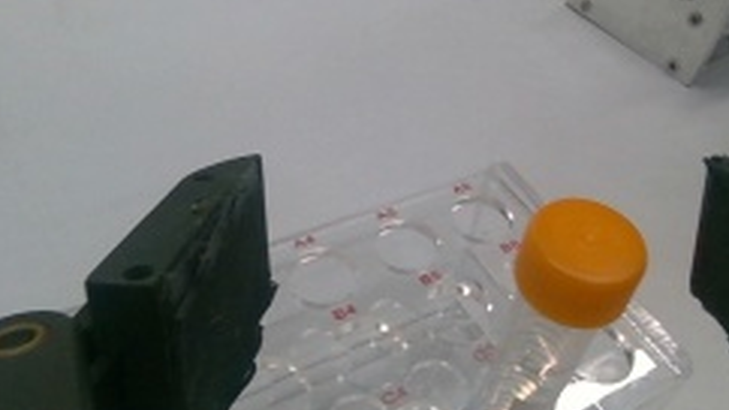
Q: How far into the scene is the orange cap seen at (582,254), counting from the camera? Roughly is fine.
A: 4 in
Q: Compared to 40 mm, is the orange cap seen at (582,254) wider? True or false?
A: false
